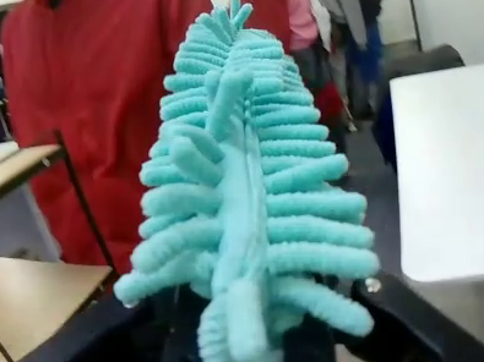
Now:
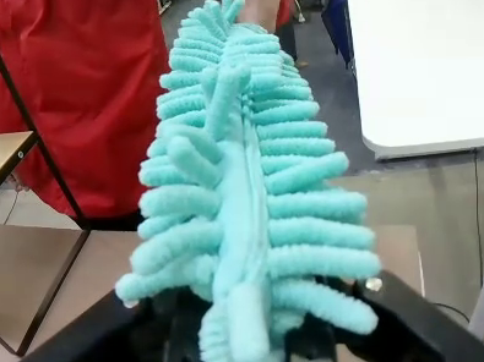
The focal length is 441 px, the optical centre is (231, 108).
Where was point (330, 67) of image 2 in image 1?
[379, 177]
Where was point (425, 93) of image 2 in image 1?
[460, 228]
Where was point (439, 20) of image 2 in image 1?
[478, 148]
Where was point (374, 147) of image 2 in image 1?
[409, 283]
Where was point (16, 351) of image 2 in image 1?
out of view
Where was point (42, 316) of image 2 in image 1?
out of view
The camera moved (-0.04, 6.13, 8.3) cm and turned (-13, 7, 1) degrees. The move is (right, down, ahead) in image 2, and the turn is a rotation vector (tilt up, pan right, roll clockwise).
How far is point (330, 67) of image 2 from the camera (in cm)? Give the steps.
Match in image 1: (379, 177)
Lens distortion: too large to triangulate
Depth ≈ 250.1 cm
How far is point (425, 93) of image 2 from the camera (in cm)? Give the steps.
Match in image 1: (460, 228)
Lens distortion: too large to triangulate
Depth ≈ 63.3 cm
